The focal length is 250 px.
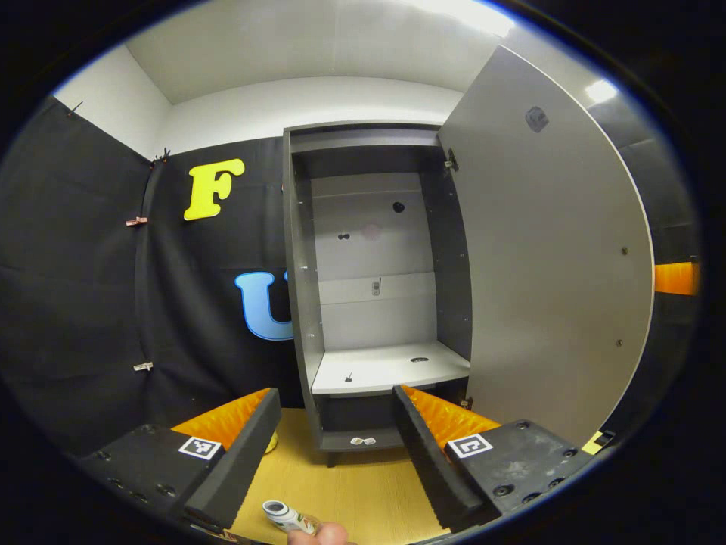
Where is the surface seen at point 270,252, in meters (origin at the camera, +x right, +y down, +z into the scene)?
(-0.352, -0.089, 0.873)

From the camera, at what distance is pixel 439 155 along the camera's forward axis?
0.529 m

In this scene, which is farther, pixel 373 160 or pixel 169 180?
pixel 169 180

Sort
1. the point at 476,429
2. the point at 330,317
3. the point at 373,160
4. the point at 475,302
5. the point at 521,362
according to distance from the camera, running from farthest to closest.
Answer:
the point at 330,317
the point at 373,160
the point at 475,302
the point at 521,362
the point at 476,429

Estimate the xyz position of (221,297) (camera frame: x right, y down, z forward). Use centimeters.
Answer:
(-55.0, 11.2, 82.3)

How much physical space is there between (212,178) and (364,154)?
757 millimetres

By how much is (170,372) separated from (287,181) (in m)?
1.026

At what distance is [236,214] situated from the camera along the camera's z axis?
2.847 ft

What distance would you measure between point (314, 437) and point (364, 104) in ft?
5.479

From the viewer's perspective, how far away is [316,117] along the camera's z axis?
40.49 inches

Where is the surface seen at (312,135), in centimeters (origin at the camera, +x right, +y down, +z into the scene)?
(-10.5, -36.0, 47.0)

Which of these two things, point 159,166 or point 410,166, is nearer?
point 410,166

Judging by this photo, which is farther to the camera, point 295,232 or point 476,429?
point 295,232

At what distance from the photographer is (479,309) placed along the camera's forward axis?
1.405 feet

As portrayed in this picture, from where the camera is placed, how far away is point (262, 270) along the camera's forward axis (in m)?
0.860

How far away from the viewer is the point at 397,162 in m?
0.628

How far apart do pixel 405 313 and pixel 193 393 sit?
3.257 feet

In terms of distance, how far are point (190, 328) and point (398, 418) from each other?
0.993 m

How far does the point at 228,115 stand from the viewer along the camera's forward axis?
94.1cm

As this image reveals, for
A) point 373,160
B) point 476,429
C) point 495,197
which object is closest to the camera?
point 476,429

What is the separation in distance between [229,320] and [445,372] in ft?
2.585

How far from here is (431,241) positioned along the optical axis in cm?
72.8

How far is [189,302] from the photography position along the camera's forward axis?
79.1cm
